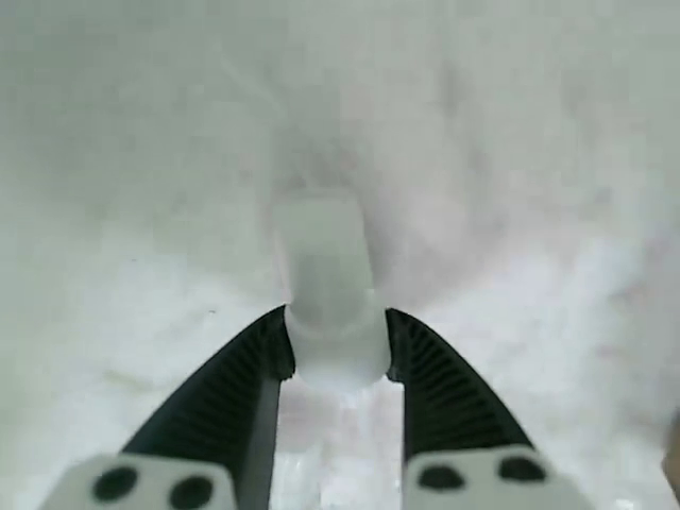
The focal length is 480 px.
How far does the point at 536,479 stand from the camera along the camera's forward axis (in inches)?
2.93

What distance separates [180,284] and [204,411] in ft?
0.151

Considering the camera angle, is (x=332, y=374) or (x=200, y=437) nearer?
(x=200, y=437)

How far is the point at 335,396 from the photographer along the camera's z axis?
14.6 cm

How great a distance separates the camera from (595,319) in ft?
0.433

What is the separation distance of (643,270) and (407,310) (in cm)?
6.2

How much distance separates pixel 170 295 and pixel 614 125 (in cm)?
11.8

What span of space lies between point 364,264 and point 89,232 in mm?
71

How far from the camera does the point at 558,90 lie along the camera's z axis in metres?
0.107

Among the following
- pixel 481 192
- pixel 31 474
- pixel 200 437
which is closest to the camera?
pixel 200 437

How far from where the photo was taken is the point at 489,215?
0.392 ft

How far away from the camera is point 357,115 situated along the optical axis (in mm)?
109

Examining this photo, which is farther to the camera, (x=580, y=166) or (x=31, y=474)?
(x=31, y=474)

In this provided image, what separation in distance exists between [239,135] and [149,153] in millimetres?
23

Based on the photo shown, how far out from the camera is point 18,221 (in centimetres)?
12.2

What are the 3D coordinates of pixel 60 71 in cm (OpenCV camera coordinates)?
(-6.5, -4.1, 10.7)

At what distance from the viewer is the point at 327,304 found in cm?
11.6

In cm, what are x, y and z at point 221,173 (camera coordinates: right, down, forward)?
(-3.1, -2.0, 11.6)

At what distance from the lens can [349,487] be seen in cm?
15.9

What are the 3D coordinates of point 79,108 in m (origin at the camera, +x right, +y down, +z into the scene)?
(-0.062, -0.034, 0.110)

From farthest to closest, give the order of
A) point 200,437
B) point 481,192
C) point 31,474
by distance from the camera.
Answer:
point 31,474 > point 481,192 > point 200,437

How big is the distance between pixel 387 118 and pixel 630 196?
2.46 inches
